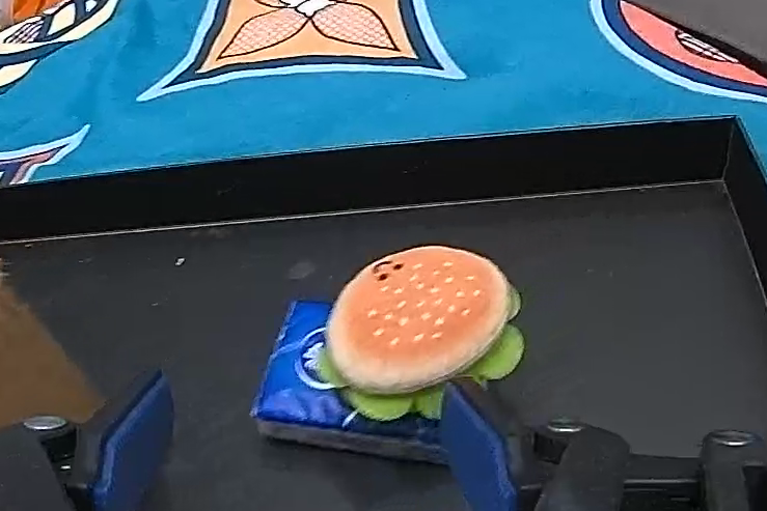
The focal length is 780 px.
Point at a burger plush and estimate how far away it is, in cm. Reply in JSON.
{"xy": [423, 316], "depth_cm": 22.1}
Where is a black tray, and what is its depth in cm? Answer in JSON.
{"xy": [672, 321], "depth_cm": 25.8}
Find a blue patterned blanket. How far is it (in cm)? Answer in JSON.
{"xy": [348, 22], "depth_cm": 46.6}
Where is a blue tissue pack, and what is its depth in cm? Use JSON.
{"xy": [296, 405], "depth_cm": 24.5}
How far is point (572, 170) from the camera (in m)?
0.309
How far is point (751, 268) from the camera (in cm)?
26.5
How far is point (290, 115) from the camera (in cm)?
41.0
